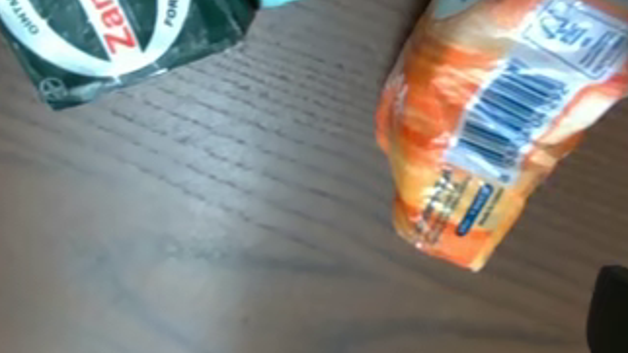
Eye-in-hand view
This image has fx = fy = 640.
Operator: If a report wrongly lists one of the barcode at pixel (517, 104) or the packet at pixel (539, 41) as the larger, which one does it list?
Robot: the barcode
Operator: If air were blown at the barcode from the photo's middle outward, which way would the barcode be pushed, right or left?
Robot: right
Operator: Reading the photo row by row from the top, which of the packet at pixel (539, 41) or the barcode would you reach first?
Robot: the packet
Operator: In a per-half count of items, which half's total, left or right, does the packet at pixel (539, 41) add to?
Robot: right
